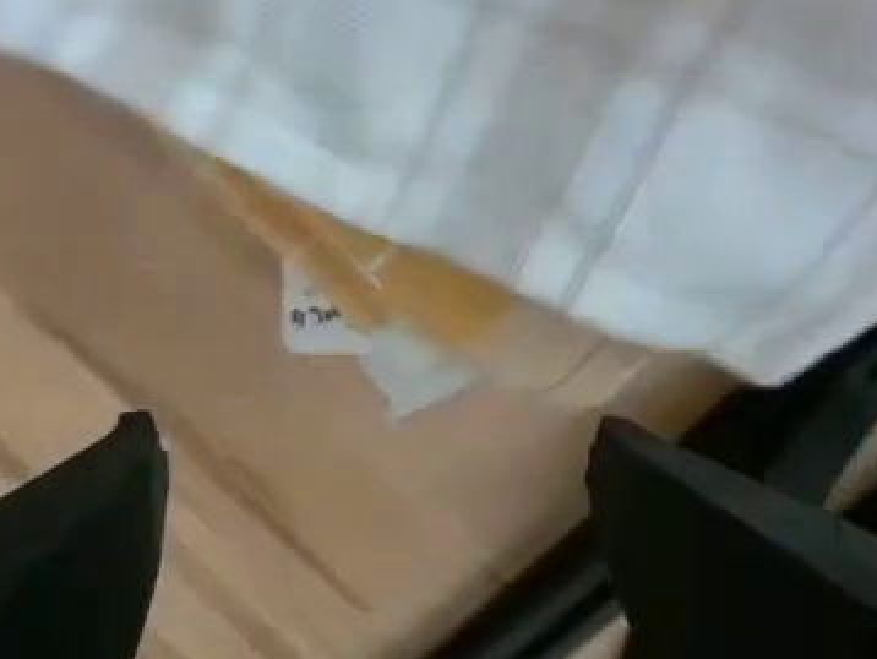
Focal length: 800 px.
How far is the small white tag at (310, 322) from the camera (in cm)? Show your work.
Real span ≈ 1.9 cm
Opposite edges: (287, 346), (332, 301)
Span in the image = √((332 − 287)² + (346 − 301)²) = 64 px
Depth = focal length × real span ÷ span in the image = 800 × 1.9 ÷ 64 = 23.8 cm
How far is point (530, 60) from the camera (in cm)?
14.6
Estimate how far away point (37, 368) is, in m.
0.246
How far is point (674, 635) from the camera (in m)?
0.086
